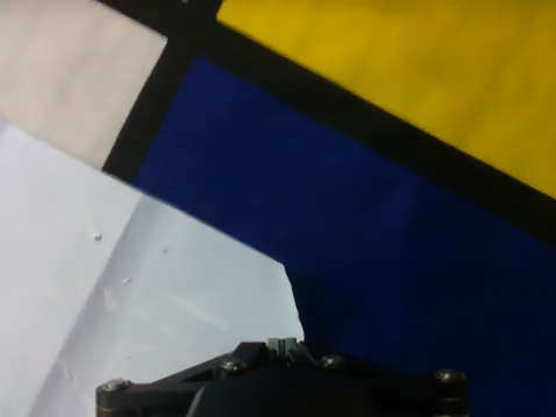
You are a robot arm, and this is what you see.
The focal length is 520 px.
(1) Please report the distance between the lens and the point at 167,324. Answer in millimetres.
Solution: 325 millimetres.
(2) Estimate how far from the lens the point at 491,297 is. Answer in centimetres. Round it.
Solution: 32 centimetres.
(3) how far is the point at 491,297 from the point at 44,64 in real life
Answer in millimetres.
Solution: 306 millimetres.
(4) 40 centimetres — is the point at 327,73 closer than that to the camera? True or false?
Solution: True.
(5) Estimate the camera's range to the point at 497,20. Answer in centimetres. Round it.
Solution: 31 centimetres.
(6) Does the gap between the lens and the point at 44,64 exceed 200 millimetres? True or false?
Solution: True.
